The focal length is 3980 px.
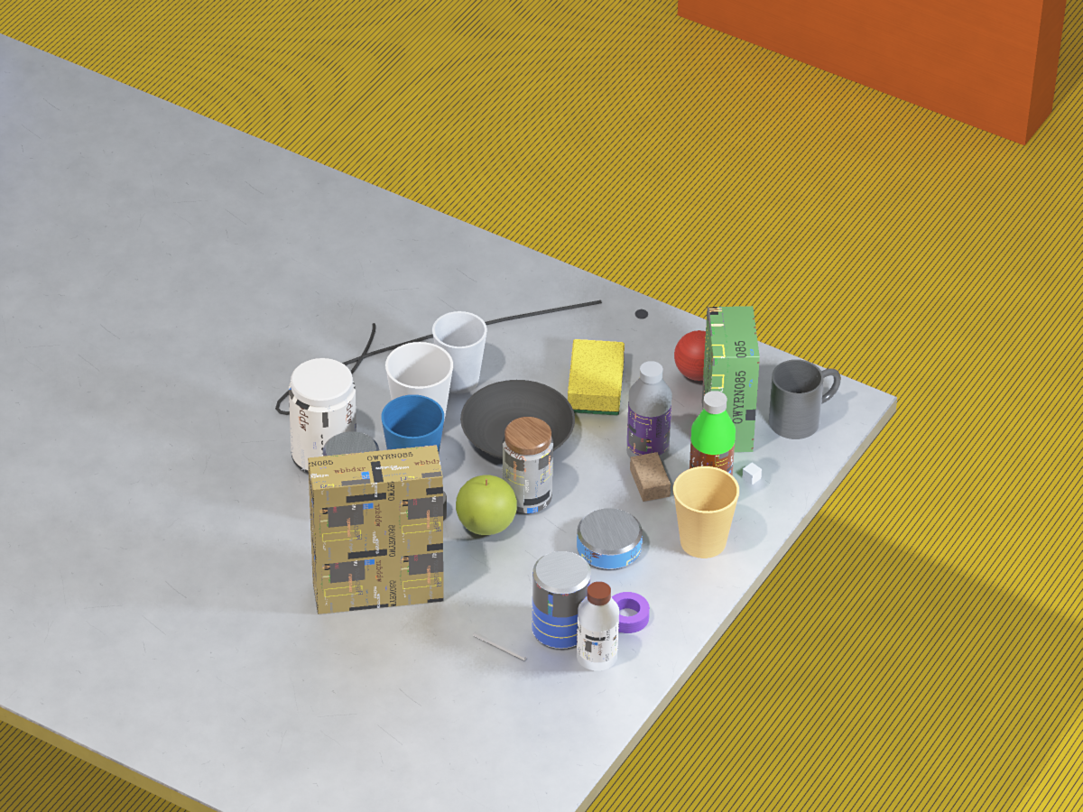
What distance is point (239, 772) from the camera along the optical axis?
4.915 m

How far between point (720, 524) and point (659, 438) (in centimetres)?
19.6

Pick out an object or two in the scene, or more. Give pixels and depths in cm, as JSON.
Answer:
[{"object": "cup", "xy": [462, 347], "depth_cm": 533.9}, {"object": "bowl", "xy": [510, 406], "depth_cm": 538.3}]

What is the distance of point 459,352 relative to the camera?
17.535ft

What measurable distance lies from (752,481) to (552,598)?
16.23 inches

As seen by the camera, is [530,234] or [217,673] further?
[530,234]

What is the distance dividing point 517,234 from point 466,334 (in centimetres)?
155.0

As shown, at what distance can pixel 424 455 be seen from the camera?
5.000 metres

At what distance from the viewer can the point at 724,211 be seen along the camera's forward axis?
275.39 inches

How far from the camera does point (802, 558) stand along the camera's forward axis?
6.382 metres

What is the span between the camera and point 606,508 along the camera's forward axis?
17.083 ft

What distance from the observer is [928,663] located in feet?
20.408

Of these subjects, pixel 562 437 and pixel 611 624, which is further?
pixel 562 437

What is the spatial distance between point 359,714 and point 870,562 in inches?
62.53

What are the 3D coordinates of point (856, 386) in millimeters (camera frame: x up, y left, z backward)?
(27, -431, -5432)

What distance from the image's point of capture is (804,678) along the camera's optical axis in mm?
6194

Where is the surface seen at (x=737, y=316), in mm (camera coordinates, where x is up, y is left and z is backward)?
(119, -260, -5272)
